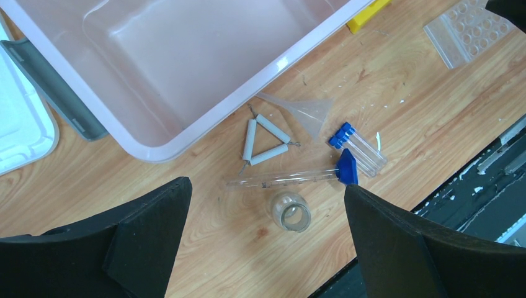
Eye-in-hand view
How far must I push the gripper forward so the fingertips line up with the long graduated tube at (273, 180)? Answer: 12.5 centimetres
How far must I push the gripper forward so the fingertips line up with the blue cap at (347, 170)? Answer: 11.9 centimetres
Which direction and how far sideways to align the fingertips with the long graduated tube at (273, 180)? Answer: right: 0.6 centimetres
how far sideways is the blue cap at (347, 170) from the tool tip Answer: right: 9.9 centimetres
